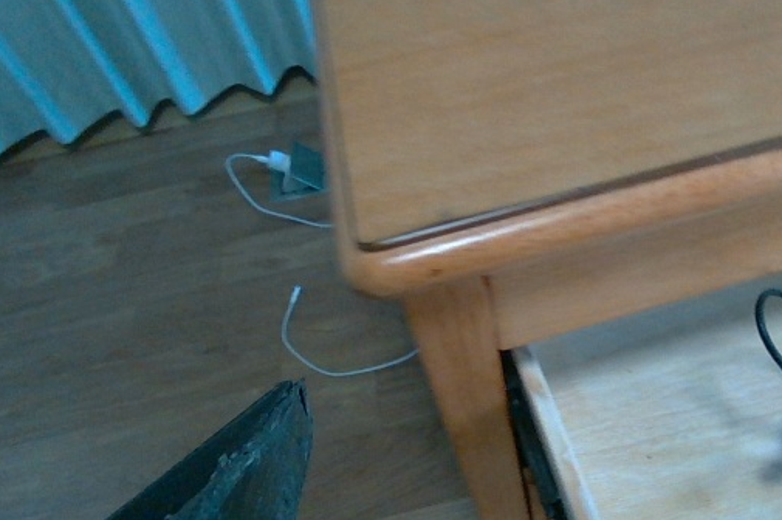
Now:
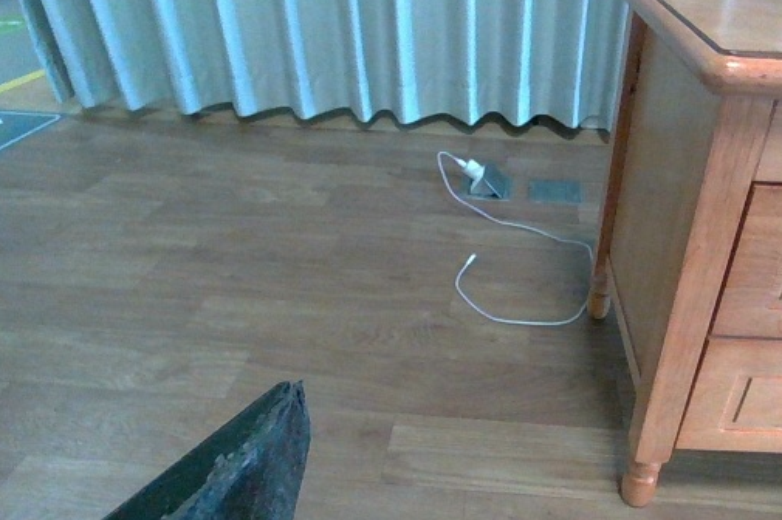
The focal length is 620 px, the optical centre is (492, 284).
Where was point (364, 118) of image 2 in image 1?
[139, 121]
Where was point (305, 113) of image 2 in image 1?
[64, 135]
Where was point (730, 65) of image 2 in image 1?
[377, 268]
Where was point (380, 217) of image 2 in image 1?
[182, 263]
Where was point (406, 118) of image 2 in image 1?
[190, 106]
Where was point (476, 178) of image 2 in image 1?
[285, 172]
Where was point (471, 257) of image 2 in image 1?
[296, 290]
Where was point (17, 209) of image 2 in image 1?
out of view
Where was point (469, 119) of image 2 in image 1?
[265, 87]
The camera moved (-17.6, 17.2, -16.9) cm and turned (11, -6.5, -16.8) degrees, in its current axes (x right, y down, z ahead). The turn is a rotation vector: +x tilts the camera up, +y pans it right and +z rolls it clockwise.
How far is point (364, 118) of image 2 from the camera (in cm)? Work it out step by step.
Match in image 1: (139, 121)
Lens distortion: small
Corrected for the turn = (139, 121) rotated by (-11, 6.5, 16.8) degrees = (278, 171)
Disparity in x = 278 - 364 = -86 px
Pixels from centre = 278 - 492 = -214 px
Depth = (focal length * move right - pixels from centre * move ahead) / disparity = (620 * (-17.6) - (-214) * (-16.9)) / (-86) = (-10912 - 3616.6) / (-86) = -14528.6 / (-86) = 168.9 cm
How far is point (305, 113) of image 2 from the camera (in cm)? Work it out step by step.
Match in image 1: (64, 135)
Lens distortion: small
Corrected for the turn = (64, 135) rotated by (-11, 6.5, 16.8) degrees = (212, 166)
Disparity in x = 212 - 305 = -93 px
Pixels from centre = 212 - 492 = -280 px
Depth = (focal length * move right - pixels from centre * move ahead) / disparity = (620 * (-17.6) - (-280) * (-16.9)) / (-93) = (-10912 - 4732) / (-93) = -15644 / (-93) = 168.2 cm
